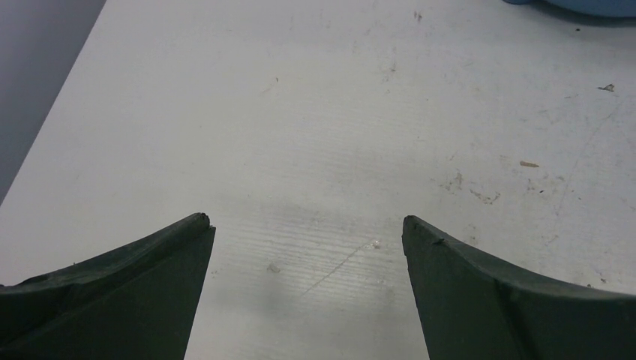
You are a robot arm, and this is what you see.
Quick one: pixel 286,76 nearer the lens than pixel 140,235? no
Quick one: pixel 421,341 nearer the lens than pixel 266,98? yes
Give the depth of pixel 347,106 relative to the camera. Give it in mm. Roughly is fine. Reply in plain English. Approximately 258 mm.
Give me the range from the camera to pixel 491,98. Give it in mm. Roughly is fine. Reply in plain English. About 249 mm from the camera.
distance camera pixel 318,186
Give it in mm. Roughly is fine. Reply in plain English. Its depth is about 238 mm.
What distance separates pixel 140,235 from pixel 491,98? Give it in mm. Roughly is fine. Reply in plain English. Around 285 mm, point to point.
